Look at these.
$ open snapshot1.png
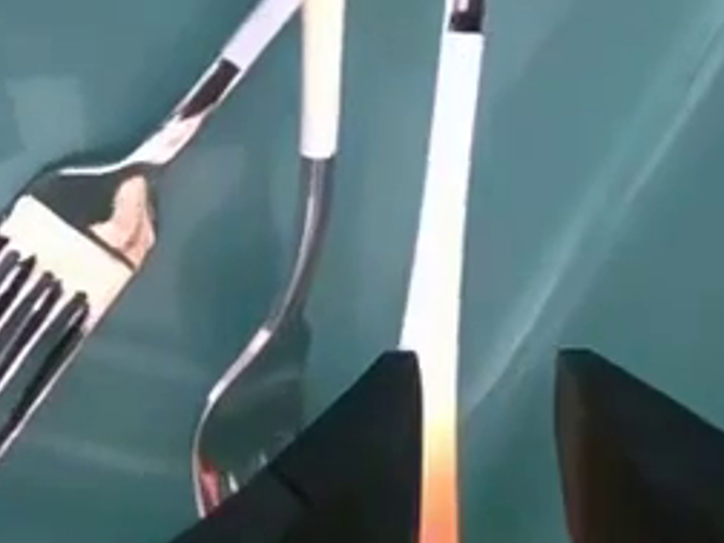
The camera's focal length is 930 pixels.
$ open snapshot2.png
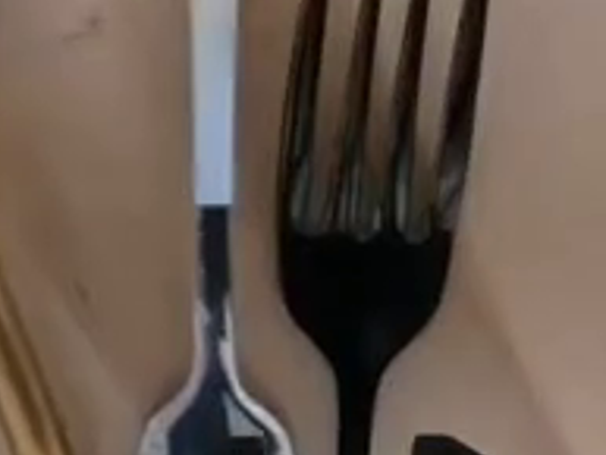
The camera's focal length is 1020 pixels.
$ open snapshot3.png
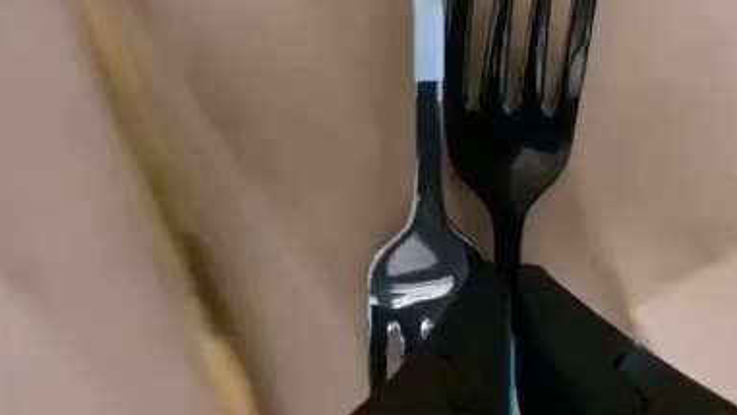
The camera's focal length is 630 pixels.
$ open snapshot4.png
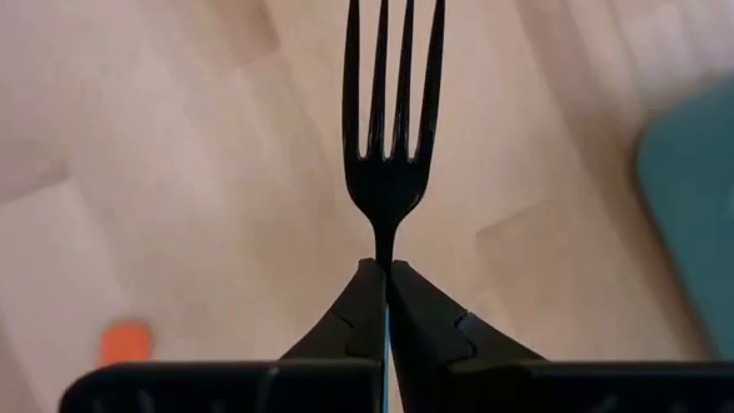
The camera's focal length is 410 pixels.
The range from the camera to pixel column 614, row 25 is 0.202 m.
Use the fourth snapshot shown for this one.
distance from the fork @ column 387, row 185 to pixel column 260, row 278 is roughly 0.081 m
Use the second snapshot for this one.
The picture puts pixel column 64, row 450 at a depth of 0.126 m.
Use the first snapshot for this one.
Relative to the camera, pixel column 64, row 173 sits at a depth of 0.140 m.
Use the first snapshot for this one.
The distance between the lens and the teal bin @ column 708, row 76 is 0.154 m.
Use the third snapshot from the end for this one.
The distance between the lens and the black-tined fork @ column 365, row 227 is 0.120 m.
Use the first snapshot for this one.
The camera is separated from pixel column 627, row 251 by 0.162 m.
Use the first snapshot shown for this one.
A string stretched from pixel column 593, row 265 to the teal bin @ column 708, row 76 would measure 0.038 m.
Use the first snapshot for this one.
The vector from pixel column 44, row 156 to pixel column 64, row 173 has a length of 0.004 m.
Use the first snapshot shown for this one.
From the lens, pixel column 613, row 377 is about 0.097 m away.
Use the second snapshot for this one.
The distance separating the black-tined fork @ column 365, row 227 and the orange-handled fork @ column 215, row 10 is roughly 0.030 m.
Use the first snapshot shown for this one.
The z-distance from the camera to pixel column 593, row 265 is 0.165 m.
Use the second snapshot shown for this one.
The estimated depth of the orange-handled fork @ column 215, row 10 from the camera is 0.114 m.
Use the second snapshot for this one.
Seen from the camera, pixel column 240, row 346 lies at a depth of 0.125 m.
